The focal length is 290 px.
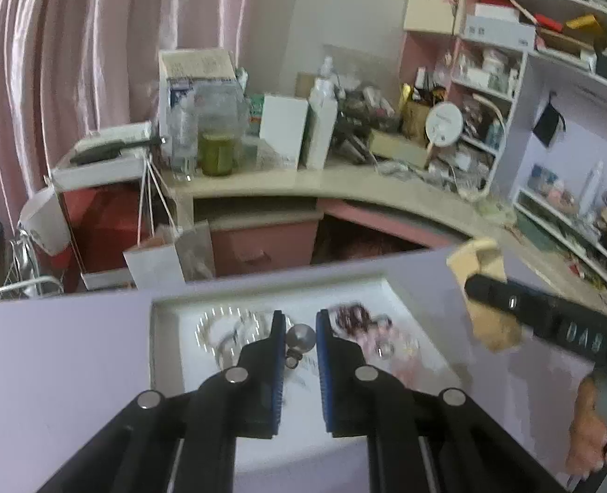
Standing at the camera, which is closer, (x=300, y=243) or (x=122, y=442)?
(x=122, y=442)

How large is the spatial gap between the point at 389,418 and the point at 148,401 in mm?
64

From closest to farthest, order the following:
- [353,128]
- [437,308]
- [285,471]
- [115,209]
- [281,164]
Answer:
[285,471]
[437,308]
[115,209]
[281,164]
[353,128]

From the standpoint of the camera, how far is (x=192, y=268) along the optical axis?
615mm

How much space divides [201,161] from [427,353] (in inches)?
22.93

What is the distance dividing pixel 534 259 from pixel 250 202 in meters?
0.783

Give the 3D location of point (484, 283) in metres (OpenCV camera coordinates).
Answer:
(0.114, 0.023, 0.153)

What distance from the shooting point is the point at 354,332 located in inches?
12.31

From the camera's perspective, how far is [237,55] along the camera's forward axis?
0.703 m

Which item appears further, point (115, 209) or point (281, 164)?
point (281, 164)

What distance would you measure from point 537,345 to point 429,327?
216 mm

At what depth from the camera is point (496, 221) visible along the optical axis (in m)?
0.718

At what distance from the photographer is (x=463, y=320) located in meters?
0.355

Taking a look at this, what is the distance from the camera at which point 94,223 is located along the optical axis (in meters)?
0.494

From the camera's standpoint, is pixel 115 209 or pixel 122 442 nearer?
pixel 122 442

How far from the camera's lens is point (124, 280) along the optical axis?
0.556 metres

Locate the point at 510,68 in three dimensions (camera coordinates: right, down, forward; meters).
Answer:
(0.742, -0.640, 0.674)

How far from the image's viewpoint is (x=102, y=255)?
0.520 m

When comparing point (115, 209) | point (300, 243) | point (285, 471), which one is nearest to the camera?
point (285, 471)

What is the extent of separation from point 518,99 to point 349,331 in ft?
2.951

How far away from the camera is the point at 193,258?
23.94 inches

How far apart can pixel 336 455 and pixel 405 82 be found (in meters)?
1.325

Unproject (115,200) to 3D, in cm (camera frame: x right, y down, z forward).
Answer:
(-45.4, -11.1, 57.9)
